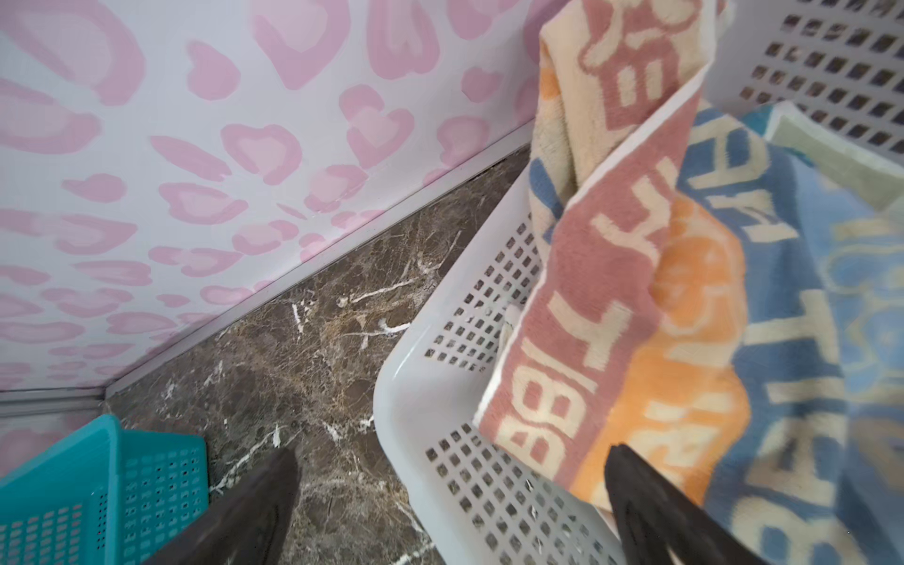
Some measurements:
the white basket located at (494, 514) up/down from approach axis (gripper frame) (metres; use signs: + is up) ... -0.111
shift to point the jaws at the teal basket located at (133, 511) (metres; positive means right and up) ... [-0.308, -0.237]
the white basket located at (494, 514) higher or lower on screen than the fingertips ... lower
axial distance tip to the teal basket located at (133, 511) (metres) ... 0.123
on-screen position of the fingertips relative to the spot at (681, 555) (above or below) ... above
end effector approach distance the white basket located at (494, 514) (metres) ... 0.047
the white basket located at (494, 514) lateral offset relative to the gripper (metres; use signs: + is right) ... 0.028
